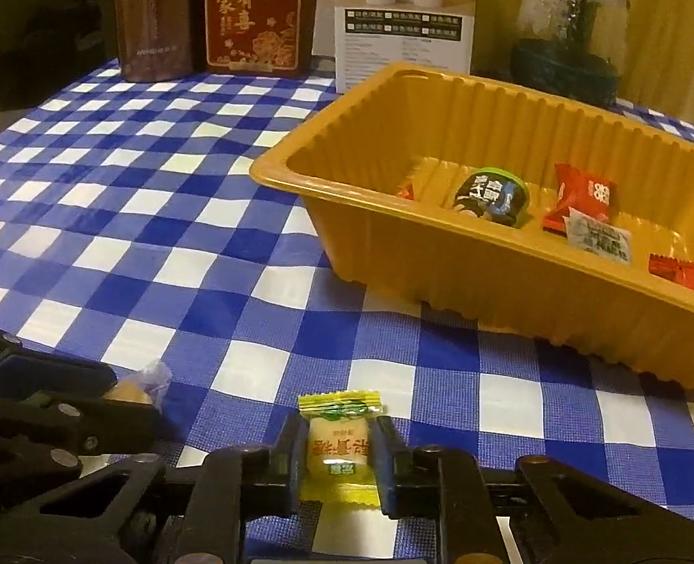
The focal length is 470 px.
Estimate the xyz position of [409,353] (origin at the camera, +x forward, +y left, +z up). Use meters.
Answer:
(0.202, -0.027, -0.031)

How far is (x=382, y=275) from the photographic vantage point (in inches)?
8.63

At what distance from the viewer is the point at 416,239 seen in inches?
7.41

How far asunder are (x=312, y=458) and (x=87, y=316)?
0.143 m

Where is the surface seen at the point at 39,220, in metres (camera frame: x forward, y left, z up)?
(0.269, 0.203, 0.044)

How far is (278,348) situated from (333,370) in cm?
2.7

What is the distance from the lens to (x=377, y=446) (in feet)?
0.388

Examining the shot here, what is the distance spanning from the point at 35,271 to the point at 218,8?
1.171 ft

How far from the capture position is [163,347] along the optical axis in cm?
20.0

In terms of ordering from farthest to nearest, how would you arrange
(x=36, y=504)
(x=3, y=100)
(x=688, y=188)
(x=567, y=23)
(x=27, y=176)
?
1. (x=3, y=100)
2. (x=567, y=23)
3. (x=27, y=176)
4. (x=688, y=188)
5. (x=36, y=504)

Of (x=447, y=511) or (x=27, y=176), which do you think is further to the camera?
(x=27, y=176)

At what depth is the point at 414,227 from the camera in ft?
0.599

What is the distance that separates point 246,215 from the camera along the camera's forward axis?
28.1 cm

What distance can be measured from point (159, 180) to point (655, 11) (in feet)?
1.989

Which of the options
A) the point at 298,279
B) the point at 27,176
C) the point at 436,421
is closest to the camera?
the point at 436,421

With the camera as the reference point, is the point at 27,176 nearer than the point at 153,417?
No

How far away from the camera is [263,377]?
0.192 meters

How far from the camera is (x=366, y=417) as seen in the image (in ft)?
0.470

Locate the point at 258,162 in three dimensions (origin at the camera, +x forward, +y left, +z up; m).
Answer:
(0.192, 0.036, 0.050)

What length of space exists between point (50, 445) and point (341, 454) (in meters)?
0.081

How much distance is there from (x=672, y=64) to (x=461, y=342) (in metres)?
0.572

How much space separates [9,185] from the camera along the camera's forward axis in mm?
304

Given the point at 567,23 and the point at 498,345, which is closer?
the point at 498,345
